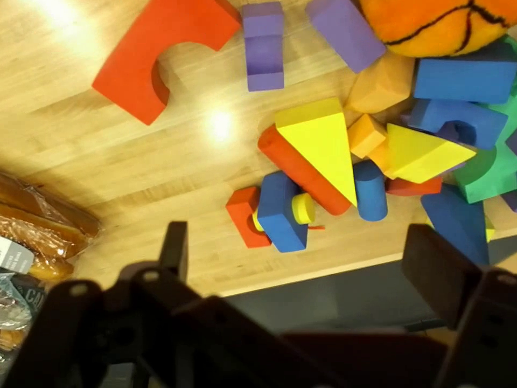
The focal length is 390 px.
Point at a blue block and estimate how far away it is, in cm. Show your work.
Pixel: (286, 233)
Endpoints: (272, 173), (288, 251)
Apparent size = √((288 - 272)² + (251 - 173)²) = 80 px
True size ≈ 10.6 cm
Depth = focal length × true size / apparent size = 390 × 10.6 / 80 = 51.7 cm
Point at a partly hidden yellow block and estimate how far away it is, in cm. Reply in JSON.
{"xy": [425, 155], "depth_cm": 39.7}
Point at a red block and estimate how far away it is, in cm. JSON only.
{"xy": [404, 189], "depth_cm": 50.0}
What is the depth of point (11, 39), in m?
0.418
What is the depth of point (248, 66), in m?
0.409
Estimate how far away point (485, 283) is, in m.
0.114
